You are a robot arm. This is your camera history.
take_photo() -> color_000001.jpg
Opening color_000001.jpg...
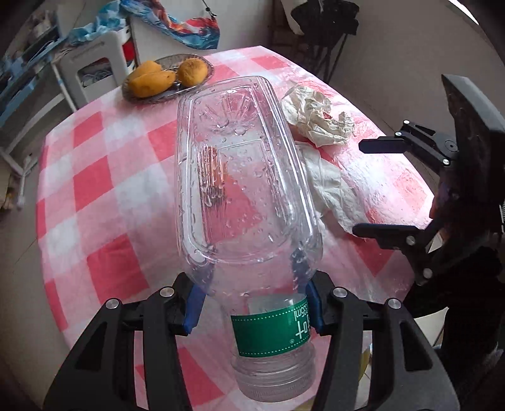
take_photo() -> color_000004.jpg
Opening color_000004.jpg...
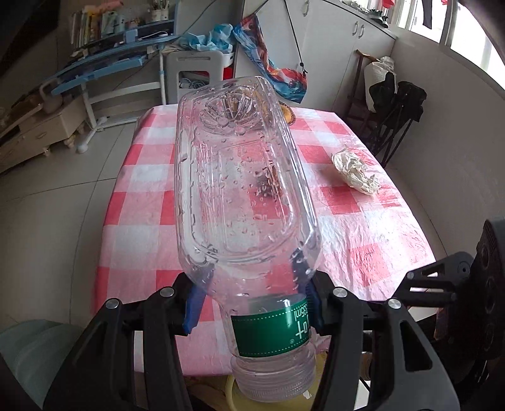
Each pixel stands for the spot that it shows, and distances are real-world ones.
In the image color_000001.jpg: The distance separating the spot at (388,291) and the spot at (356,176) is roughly thirteen centimetres.
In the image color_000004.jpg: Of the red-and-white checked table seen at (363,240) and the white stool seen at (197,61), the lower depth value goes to the red-and-white checked table.
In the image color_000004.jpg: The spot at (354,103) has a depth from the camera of one hundred fifteen centimetres.
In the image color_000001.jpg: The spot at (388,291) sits fifteen centimetres from the camera.
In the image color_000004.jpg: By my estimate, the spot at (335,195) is twenty-eight centimetres from the camera.
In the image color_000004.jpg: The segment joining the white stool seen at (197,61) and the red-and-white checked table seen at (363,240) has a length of one hundred twelve centimetres.
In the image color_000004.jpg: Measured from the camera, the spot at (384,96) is eighty-one centimetres away.
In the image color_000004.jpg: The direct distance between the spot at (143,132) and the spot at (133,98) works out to one hundred twenty centimetres.
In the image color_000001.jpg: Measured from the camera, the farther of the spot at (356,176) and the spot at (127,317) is the spot at (356,176).
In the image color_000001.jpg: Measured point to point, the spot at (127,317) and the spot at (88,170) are twenty centimetres apart.
